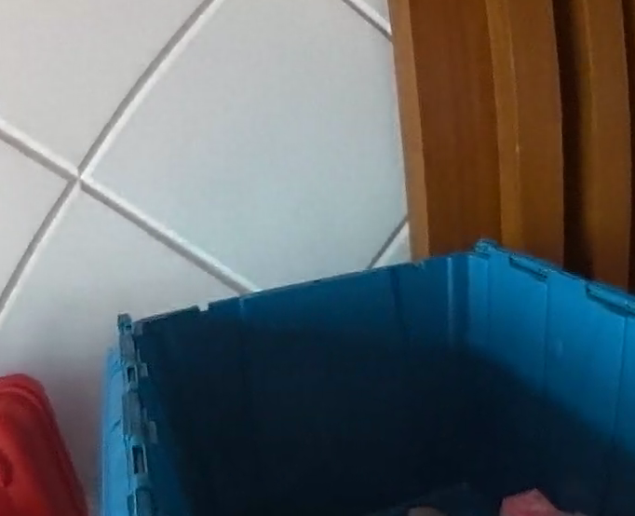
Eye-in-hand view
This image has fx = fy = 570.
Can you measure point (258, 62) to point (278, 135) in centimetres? 10.8
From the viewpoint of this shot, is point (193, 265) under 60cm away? No.
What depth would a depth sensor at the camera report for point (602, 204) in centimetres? 79.1
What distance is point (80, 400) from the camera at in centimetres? 76.4
